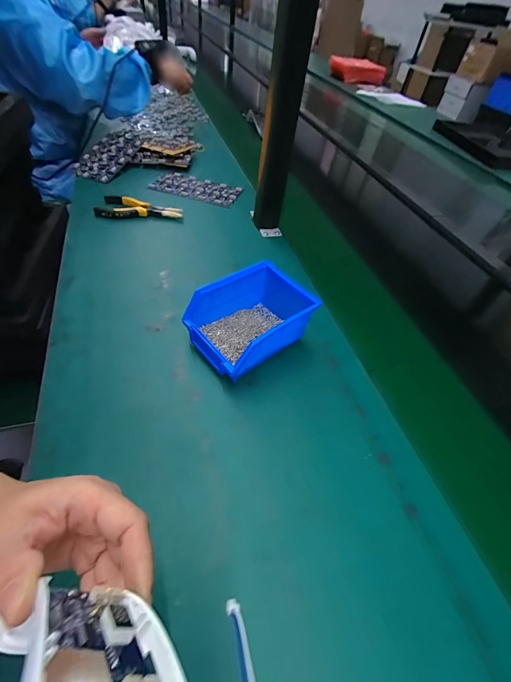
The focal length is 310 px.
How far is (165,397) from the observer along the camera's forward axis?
14.05 inches

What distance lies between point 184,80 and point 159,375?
883 millimetres

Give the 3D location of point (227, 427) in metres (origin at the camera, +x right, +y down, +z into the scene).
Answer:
(-0.031, 0.096, 0.346)

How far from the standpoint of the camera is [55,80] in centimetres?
64.9

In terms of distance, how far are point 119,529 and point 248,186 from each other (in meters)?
0.710

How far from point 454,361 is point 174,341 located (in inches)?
40.80

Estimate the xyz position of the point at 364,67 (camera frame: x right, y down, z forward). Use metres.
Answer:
(0.622, -1.563, 1.777)

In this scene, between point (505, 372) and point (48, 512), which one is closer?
point (48, 512)

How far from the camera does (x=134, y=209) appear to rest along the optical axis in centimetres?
58.7

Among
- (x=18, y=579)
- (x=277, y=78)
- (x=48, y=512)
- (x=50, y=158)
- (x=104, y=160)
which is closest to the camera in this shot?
(x=18, y=579)

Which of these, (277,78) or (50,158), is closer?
(277,78)

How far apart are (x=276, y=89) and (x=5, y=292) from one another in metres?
0.506

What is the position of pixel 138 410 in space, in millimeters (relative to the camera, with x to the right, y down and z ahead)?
(-129, 77, 341)

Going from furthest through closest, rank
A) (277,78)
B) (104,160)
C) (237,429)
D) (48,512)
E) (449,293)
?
(449,293) > (104,160) > (277,78) > (237,429) > (48,512)

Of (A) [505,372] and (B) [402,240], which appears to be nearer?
(A) [505,372]

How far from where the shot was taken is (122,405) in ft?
1.119

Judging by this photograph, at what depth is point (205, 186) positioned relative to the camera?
0.704m

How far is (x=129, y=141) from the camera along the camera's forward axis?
74.4 centimetres

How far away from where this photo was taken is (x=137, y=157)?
730 millimetres

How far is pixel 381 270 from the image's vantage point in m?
1.189

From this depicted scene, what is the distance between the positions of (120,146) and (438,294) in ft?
3.636

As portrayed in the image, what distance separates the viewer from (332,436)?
34.6 centimetres

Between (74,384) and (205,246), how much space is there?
34.9 cm
